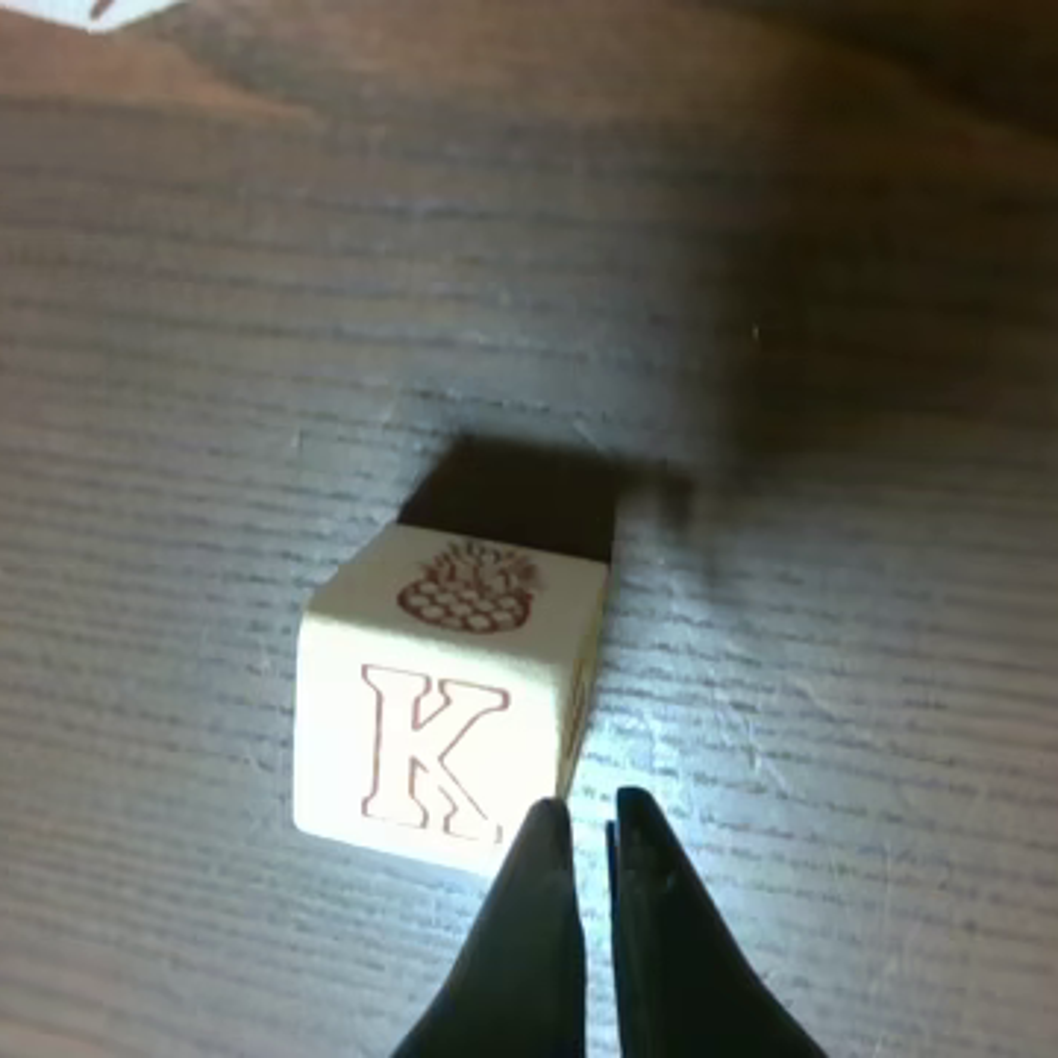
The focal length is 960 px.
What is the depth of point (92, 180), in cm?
12.3
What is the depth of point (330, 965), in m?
0.157
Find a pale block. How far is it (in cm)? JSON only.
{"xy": [451, 621], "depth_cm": 10.7}
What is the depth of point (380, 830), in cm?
10.9
